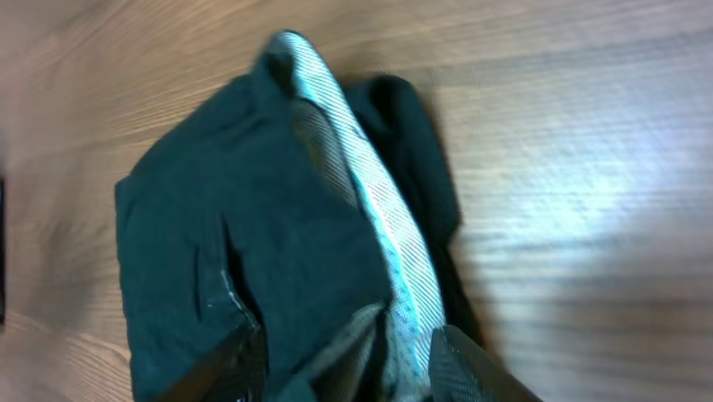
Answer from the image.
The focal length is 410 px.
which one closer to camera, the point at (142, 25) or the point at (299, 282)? Of the point at (142, 25) and the point at (299, 282), the shallower in depth is the point at (299, 282).
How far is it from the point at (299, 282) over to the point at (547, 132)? The 3D distance between the point at (299, 282) and the point at (547, 132) comes to 149 millimeters.
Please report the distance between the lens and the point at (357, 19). The scene depth at the point at (357, 19) is 265 millimeters.
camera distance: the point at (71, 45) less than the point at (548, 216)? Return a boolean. false
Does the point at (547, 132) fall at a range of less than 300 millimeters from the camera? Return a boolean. true
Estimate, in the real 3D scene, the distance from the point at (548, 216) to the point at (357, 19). The Euclidean distance from the point at (548, 216) to the point at (357, 19) measures 169 millimeters.
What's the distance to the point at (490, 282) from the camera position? The point at (490, 282) lies at roughly 213 millimeters from the camera.
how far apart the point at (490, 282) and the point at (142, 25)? The point at (490, 282) and the point at (142, 25) are 410 millimeters apart.
